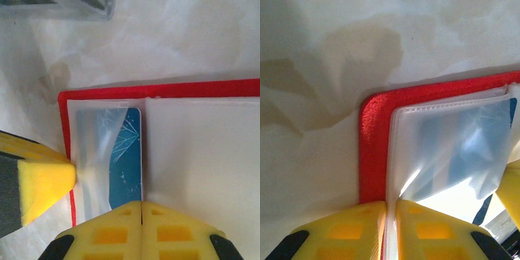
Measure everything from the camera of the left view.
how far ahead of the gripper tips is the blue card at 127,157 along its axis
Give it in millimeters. 22 mm
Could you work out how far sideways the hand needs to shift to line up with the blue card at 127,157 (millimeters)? 6 mm left
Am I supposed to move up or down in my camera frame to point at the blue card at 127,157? Up
